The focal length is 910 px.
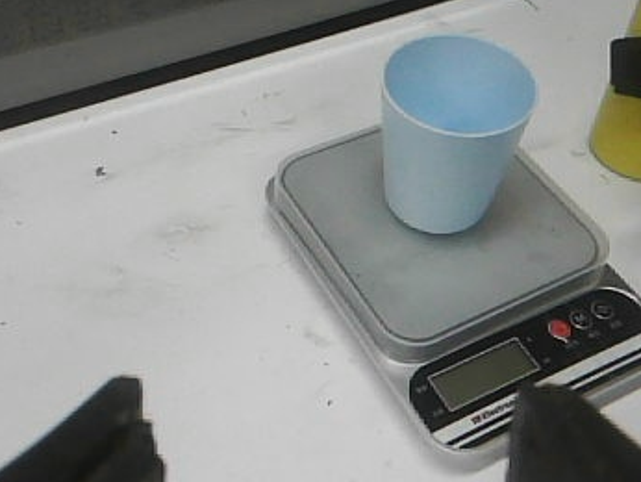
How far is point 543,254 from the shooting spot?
47.4 centimetres

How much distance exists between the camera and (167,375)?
1.506 ft

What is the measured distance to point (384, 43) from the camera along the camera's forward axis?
650mm

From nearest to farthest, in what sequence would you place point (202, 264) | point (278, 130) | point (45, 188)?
point (202, 264) → point (45, 188) → point (278, 130)

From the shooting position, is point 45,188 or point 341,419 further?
point 45,188

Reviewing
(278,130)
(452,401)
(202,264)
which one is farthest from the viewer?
(278,130)

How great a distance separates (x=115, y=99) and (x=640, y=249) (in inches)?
13.46

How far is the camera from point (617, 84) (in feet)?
1.651

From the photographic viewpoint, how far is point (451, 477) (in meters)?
0.426

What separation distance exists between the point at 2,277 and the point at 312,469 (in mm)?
201

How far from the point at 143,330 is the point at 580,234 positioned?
0.779 ft

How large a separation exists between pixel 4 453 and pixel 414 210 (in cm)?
22.8

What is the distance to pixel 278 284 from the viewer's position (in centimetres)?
50.0

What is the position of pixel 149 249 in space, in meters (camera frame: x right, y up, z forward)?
(-0.096, -0.005, 0.514)

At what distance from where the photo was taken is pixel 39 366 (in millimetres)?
460

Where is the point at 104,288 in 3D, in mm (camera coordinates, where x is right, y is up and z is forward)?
(-116, -25, 494)

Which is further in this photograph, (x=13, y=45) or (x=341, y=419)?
(x=13, y=45)

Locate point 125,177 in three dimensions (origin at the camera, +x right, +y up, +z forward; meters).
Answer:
(-0.117, 0.038, 0.550)

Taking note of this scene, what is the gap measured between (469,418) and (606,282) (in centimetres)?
11.9

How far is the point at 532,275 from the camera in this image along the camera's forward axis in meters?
0.464

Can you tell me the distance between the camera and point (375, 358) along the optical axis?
449 mm

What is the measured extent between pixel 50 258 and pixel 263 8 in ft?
0.744

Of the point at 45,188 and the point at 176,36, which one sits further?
the point at 176,36
